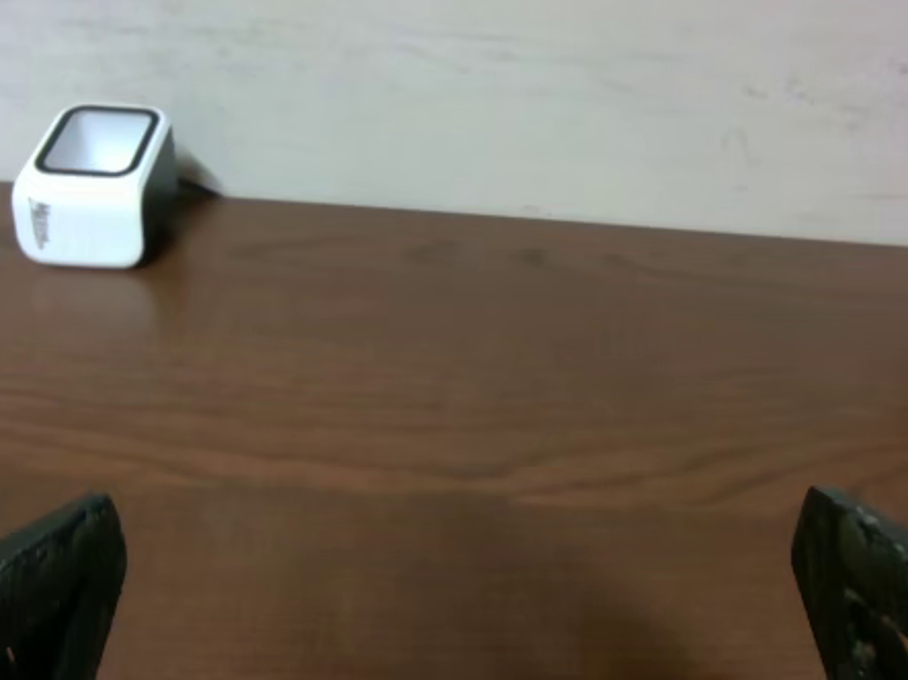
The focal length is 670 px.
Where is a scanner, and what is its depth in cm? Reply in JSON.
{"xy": [95, 189], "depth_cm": 45.8}
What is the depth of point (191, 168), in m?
0.602
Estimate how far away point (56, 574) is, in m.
0.080
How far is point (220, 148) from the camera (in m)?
0.592
